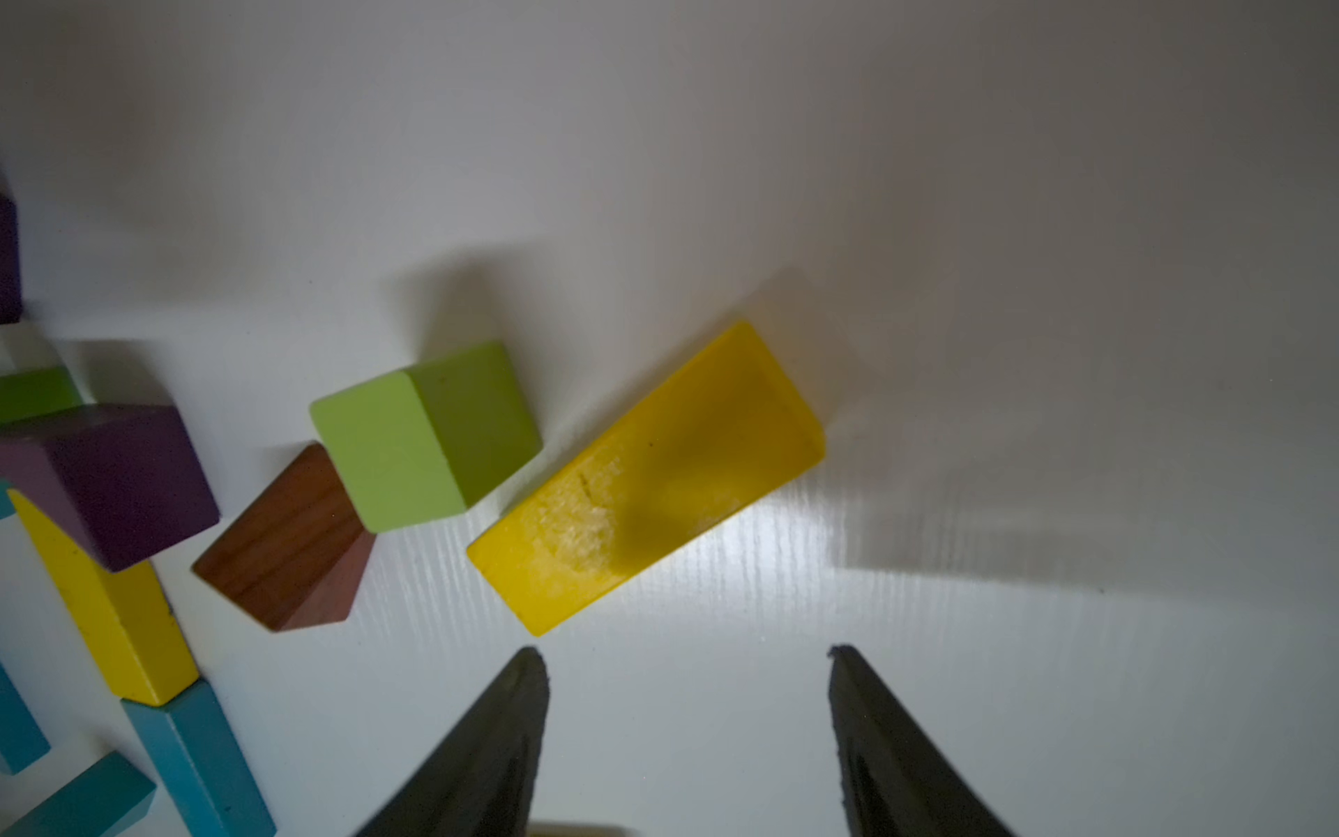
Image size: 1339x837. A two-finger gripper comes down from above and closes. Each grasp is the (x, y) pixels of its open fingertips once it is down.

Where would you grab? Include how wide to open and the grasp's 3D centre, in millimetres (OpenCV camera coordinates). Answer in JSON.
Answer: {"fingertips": [[548, 341], [712, 605]], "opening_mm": 75, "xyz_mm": [-11, 16, 115]}

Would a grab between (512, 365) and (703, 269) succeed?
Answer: No

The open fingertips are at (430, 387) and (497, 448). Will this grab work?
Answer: No

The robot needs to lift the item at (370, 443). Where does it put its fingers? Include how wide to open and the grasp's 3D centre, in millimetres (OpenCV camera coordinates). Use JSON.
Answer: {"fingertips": [[380, 340], [545, 493]], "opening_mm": 53, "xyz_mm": [-54, 2, 117]}

